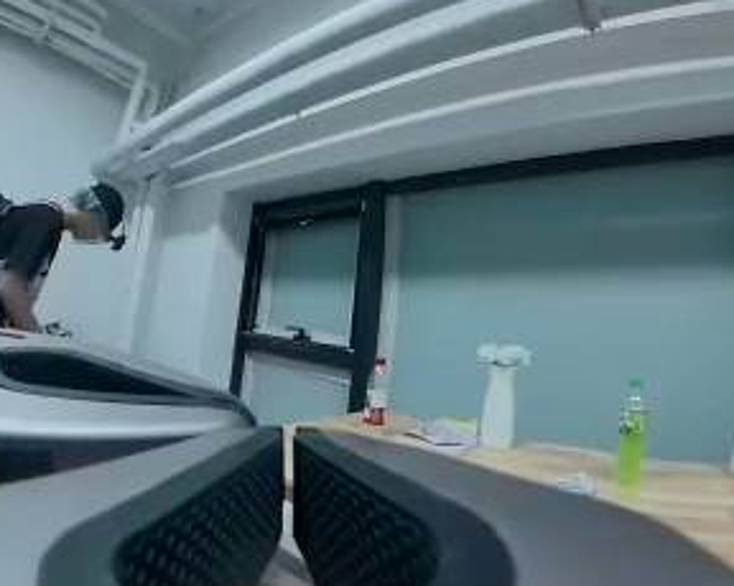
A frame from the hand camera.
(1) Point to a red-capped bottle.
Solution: (375, 393)
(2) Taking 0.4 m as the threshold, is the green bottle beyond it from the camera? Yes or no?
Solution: Yes.
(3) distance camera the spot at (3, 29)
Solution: About 1.46 m.
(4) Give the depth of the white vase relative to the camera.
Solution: About 1.09 m.
